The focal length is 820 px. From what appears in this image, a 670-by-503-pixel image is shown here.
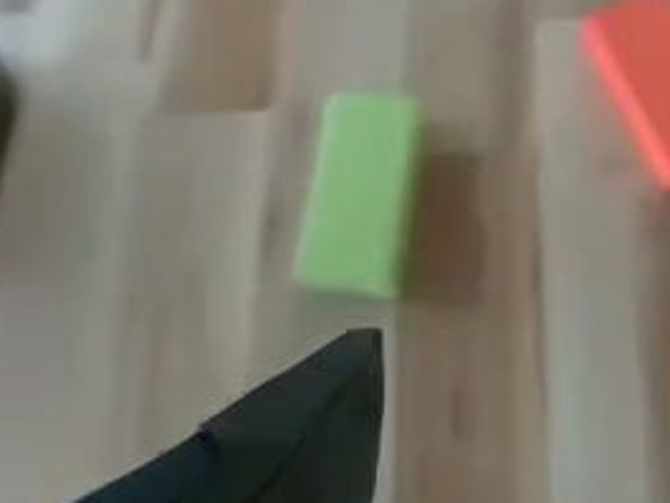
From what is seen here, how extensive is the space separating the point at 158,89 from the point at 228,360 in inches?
3.86

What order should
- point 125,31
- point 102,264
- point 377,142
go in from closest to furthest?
point 377,142
point 102,264
point 125,31

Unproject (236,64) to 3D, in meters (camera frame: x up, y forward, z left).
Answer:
(0.063, 0.285, 0.032)

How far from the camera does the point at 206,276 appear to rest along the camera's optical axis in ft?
0.858

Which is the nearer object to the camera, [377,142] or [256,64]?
[377,142]

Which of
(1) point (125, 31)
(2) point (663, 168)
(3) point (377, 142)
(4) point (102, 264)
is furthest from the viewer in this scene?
(1) point (125, 31)

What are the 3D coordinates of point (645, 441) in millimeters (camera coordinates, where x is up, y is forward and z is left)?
(-52, 214, -85)

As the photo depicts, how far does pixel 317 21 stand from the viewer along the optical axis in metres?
0.284

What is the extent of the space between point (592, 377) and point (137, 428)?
0.131 m

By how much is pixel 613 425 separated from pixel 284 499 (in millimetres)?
172

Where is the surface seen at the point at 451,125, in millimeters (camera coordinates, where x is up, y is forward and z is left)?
(40, 259, -38)

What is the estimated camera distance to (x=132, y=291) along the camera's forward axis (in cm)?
26.5

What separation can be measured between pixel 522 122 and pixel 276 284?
0.299ft

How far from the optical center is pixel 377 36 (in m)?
0.276

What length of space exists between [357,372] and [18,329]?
0.204 metres

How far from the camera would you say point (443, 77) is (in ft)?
0.870

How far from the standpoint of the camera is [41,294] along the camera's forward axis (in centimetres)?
27.3

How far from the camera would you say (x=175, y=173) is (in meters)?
0.276

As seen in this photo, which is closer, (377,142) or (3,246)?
(377,142)

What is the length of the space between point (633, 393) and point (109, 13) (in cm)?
21.9

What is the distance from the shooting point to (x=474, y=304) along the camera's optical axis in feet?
0.781

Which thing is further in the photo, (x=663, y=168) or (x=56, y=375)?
(x=56, y=375)

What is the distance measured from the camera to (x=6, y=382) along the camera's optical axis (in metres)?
0.265
